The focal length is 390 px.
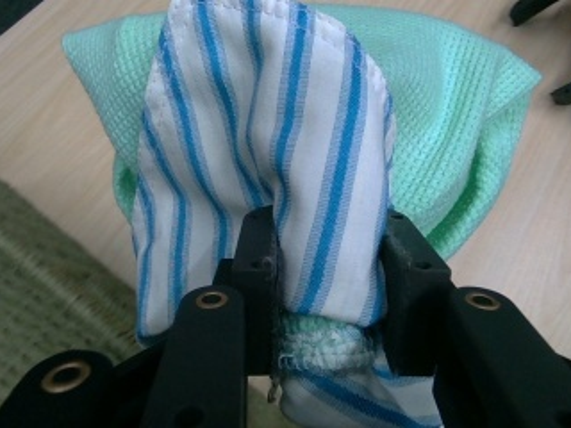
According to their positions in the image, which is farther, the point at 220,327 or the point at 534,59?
the point at 534,59

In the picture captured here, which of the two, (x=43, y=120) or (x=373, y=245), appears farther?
(x=43, y=120)

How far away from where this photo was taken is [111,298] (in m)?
0.212

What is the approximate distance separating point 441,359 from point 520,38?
0.401 m

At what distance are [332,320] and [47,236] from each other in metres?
0.225

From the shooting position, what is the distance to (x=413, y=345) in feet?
0.255

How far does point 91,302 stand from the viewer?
17.6cm

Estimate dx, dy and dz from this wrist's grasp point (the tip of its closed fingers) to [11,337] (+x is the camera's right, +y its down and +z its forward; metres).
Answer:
(-0.202, 0.079, 0.156)

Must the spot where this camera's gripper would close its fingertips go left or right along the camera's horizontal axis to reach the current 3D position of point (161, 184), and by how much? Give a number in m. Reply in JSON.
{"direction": "left", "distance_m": 0.044}

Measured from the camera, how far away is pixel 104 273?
0.877 ft

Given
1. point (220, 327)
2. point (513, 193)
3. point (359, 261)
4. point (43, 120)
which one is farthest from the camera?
point (43, 120)

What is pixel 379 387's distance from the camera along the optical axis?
0.275ft

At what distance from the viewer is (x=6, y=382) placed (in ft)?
0.852

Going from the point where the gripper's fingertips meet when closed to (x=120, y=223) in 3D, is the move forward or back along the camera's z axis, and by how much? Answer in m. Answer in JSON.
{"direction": "forward", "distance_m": 0.191}

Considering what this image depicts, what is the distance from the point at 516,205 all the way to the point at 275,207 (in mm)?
283

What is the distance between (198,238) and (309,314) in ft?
0.132

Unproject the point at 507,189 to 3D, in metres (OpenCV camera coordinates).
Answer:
(0.179, -0.019, 0.309)

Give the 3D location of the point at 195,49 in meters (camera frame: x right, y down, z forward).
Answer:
(-0.021, -0.038, 0.089)

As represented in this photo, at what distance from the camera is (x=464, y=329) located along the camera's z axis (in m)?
0.062

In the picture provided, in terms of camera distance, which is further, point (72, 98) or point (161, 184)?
point (72, 98)

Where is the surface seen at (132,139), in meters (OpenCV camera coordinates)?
(-0.041, -0.020, 0.105)

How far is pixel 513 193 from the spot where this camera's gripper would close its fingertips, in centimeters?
26.1

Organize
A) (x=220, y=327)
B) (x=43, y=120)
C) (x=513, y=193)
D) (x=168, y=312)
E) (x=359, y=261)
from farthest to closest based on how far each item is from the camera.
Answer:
1. (x=43, y=120)
2. (x=513, y=193)
3. (x=168, y=312)
4. (x=359, y=261)
5. (x=220, y=327)

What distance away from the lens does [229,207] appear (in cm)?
10.5

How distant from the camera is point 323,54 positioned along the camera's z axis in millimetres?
81

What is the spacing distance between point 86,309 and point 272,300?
12.1 centimetres
